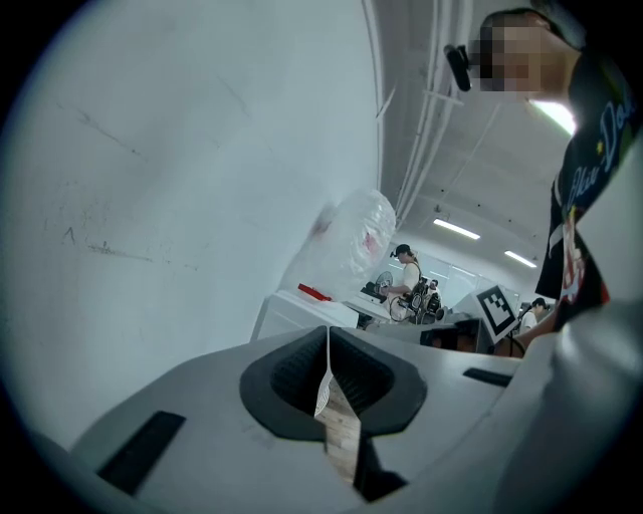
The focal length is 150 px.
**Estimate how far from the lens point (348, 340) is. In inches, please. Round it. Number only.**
3

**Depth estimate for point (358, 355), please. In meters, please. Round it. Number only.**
0.08

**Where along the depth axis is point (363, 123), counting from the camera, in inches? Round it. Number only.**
26

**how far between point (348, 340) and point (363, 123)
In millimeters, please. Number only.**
999

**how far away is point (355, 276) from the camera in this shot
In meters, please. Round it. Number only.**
0.50

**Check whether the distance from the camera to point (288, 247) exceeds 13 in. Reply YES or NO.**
YES.

